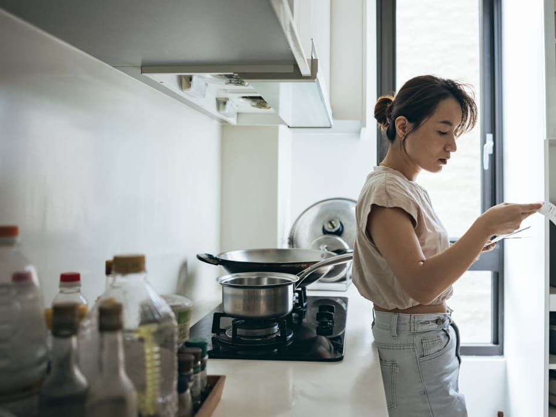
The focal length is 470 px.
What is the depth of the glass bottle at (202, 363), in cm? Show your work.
Edge pixels: (191, 338), (202, 400)
True span ≈ 9.8 cm
Span in pixels = √((202 - 191)² + (400 - 338)²) = 63 px
Depth = focal length · true span / span in pixels = 470 · 9.8 / 63 = 73.1 cm
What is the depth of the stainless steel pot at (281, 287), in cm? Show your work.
Edge pixels: (218, 282), (352, 259)
True span ≈ 31.2 cm
Span in pixels = √((352 - 218)² + (282 - 259)²) = 136 px
Depth = focal length · true span / span in pixels = 470 · 31.2 / 136 = 107.8 cm
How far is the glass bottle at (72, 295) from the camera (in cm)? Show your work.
Edge pixels: (79, 272), (80, 318)
True span ≈ 5.5 cm
Span in pixels = √((80 - 79)² + (318 - 272)²) = 46 px
Depth = focal length · true span / span in pixels = 470 · 5.5 / 46 = 56.2 cm
